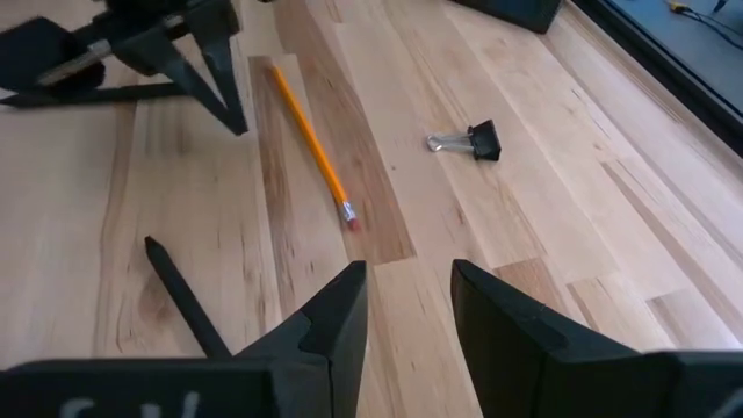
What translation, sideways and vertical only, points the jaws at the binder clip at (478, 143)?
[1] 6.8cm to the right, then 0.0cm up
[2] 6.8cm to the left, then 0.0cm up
1
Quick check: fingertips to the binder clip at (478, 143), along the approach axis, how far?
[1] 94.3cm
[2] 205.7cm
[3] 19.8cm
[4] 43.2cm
3
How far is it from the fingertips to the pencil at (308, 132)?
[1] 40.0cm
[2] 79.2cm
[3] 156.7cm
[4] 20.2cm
4
